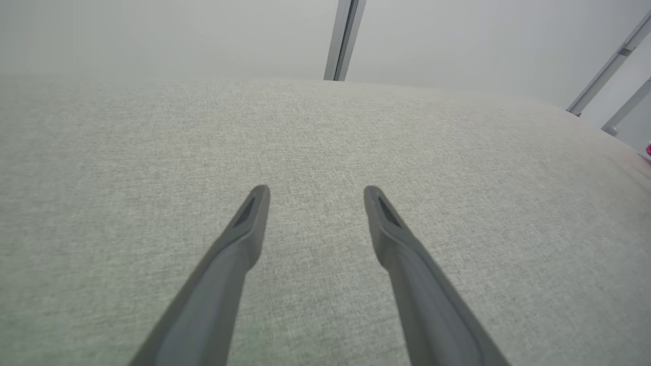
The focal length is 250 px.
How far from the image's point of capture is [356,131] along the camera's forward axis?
0.757 feet

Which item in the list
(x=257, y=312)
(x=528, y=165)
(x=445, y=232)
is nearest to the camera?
(x=257, y=312)

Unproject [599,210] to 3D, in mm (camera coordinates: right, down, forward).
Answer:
(257, 31, 221)

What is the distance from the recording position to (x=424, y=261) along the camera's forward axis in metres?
0.068

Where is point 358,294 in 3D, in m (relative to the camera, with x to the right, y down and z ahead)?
(0.017, 0.058, 0.123)

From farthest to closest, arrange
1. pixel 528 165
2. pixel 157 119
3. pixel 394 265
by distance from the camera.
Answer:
pixel 528 165 → pixel 157 119 → pixel 394 265

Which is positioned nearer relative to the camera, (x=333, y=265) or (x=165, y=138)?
(x=333, y=265)

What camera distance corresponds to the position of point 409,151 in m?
0.221

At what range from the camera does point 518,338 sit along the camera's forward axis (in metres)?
0.124

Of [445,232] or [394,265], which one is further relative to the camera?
[445,232]

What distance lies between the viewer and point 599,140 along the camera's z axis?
383mm

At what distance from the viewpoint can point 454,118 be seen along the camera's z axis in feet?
0.988

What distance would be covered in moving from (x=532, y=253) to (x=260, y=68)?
0.590 meters

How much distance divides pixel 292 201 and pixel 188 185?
64 mm

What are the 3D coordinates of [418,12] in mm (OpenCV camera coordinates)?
(226, -399, 593)

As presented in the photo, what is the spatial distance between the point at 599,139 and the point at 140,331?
0.612 m

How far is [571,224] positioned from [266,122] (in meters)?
0.267

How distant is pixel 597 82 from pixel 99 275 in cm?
139.7

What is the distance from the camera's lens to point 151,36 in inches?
18.60

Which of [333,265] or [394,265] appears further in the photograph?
[333,265]

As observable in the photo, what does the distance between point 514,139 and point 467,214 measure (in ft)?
0.593

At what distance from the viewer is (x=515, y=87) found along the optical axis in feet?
2.676

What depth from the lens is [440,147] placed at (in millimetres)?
239
